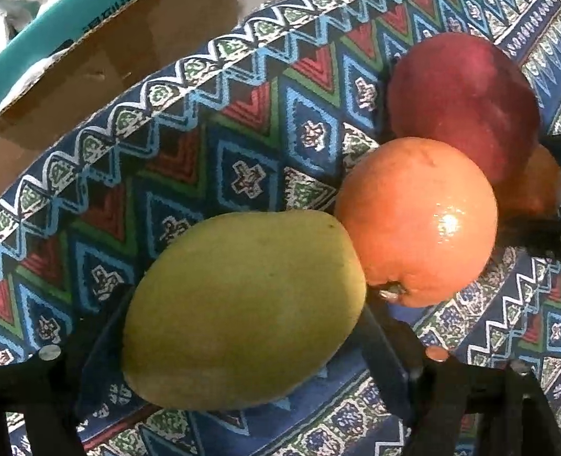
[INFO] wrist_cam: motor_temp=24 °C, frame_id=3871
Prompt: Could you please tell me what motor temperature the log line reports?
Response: The log line reports a motor temperature of 24 °C.

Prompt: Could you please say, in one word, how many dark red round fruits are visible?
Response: One

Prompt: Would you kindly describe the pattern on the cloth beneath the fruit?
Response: Geometric zigzags, triangles and diamonds

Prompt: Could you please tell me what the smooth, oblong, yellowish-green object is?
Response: A mango

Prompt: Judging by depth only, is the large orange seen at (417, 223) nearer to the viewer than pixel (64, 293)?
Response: yes

